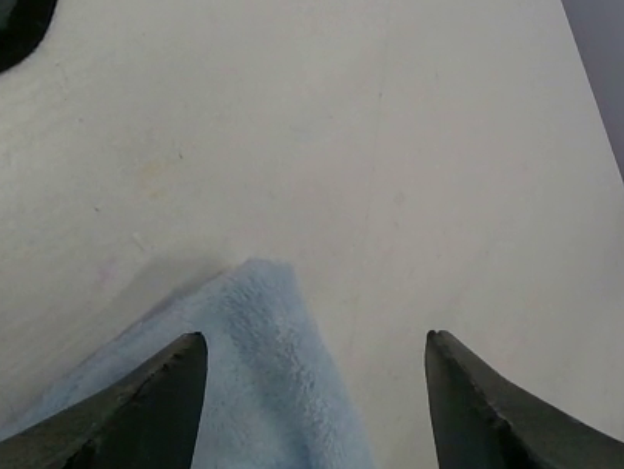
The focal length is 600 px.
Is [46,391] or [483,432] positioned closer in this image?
[483,432]

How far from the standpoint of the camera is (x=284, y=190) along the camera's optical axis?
240mm

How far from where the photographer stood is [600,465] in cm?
6.7

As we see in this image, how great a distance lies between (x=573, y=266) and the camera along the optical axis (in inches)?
15.90

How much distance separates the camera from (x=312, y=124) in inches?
9.95

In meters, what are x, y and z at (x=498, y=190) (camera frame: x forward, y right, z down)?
(0.346, 0.110, -0.026)

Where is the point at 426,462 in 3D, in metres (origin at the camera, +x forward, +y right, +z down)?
(0.282, 0.054, 0.108)

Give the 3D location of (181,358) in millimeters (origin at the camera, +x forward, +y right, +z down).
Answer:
(124, -27, 25)

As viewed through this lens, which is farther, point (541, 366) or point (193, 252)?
point (541, 366)

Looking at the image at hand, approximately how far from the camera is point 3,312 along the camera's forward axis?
0.170 m

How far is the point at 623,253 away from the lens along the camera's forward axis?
0.463 m

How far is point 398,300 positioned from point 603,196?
25.6 cm

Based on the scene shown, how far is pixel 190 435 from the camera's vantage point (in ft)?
0.435

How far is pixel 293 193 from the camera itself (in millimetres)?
243

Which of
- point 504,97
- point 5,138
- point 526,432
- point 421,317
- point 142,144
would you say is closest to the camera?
point 526,432

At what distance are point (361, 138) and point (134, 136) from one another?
0.108 metres

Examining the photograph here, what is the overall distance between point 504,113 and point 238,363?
0.240 meters

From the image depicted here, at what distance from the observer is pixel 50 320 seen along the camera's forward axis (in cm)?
17.8

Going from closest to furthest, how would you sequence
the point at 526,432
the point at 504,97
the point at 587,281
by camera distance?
the point at 526,432 < the point at 504,97 < the point at 587,281

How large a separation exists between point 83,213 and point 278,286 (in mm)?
66

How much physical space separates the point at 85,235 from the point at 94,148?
2.7 centimetres

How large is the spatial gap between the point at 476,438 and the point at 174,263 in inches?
5.31

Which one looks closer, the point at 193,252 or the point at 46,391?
the point at 46,391
